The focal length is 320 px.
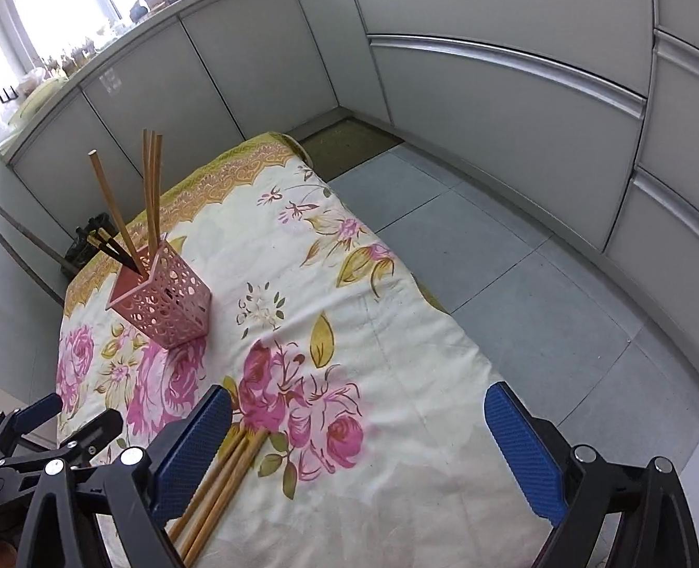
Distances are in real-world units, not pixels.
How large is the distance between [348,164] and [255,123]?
411 millimetres

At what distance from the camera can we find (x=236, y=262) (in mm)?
386

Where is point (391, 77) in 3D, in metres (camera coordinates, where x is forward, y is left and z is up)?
(0.751, -0.111, 0.575)

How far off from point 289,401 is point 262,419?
0.099 feet

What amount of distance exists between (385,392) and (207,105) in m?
1.132

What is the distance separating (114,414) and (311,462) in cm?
14.8

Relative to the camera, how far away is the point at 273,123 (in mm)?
1105

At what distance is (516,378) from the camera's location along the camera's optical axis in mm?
487

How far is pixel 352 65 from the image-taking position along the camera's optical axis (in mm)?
872

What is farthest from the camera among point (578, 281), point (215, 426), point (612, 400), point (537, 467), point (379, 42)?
point (379, 42)

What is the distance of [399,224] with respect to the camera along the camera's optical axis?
782 mm

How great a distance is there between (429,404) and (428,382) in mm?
18

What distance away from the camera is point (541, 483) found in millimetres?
61

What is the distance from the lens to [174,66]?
0.770m

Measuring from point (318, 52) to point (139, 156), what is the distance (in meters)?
0.757

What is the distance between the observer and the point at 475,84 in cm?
51.4

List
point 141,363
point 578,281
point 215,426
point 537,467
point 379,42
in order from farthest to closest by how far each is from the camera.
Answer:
point 379,42
point 578,281
point 141,363
point 215,426
point 537,467

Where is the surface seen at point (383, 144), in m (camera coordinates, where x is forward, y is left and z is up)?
(1.041, -0.114, 0.488)

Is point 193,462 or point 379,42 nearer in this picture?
point 193,462

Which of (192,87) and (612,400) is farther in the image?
(192,87)

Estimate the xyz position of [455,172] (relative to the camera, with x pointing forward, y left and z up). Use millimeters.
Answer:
(846, -299, 321)

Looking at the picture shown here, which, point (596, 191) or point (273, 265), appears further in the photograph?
point (596, 191)

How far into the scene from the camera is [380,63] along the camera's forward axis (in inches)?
29.20
